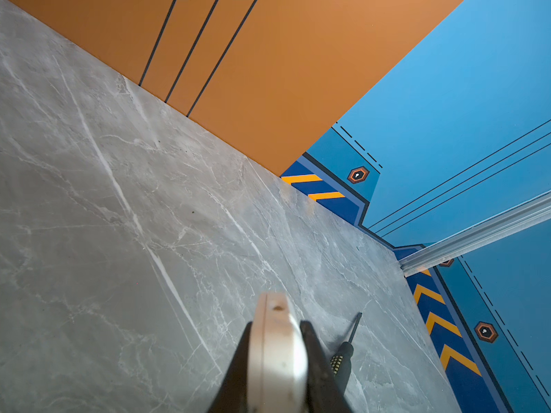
The remote control seen at (x=276, y=357) and the screwdriver seen at (x=341, y=360): which of them is farther from the lens?
A: the remote control
B: the screwdriver
B
Point (x=14, y=161) or point (x=118, y=398): which one is nearer the camera?
A: point (x=118, y=398)
B: point (x=14, y=161)
A
Guess how far point (x=210, y=193) is from the lens.
A: 1366 mm
B: 672 mm
C: 2775 mm
D: 331 mm
D
depth from camera for point (x=25, y=194)
A: 341 mm
B: 191 mm
B
distance from camera to point (x=191, y=96)?
A: 358 mm
B: 175 mm
C: 730 mm
A
